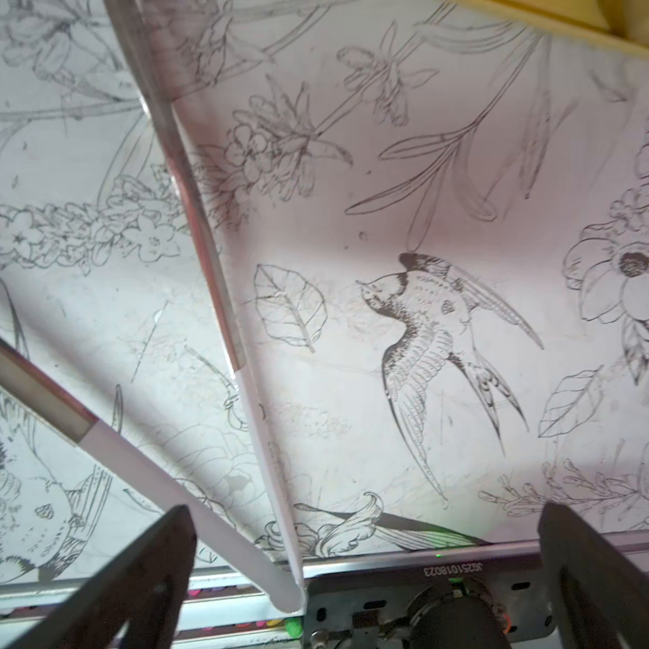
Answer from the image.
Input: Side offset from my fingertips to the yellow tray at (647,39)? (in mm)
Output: right by 125
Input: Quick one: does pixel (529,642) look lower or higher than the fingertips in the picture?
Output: lower
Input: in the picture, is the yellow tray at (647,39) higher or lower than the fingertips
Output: higher
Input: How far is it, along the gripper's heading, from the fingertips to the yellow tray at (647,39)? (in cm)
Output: 14.0
